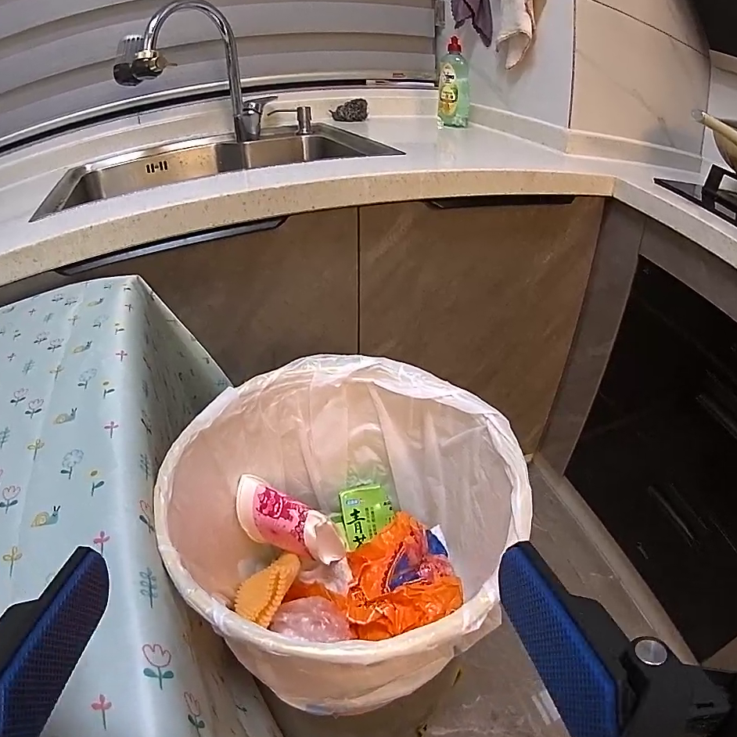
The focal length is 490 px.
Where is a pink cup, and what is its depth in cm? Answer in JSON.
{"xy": [278, 513], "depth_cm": 39.0}
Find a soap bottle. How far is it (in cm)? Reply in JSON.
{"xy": [451, 91], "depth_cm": 85.7}
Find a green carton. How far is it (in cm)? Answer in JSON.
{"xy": [364, 513], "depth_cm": 43.7}
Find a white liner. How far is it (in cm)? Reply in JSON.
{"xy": [488, 431], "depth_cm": 33.4}
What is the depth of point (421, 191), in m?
0.596
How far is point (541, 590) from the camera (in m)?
0.088
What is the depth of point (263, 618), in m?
0.326
